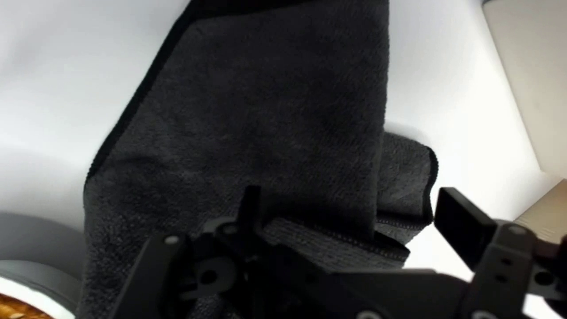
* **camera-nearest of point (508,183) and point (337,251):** point (337,251)
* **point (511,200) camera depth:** 24.6 centimeters
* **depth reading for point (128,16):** 18.6 centimeters
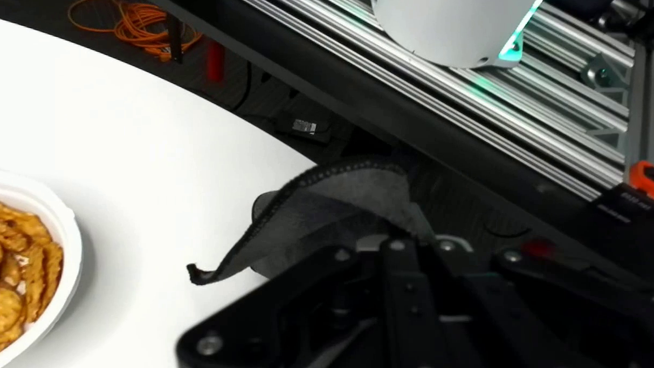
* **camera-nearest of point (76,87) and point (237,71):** point (76,87)
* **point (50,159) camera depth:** 37.8 centimeters
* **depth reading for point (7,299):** 28.8 centimeters
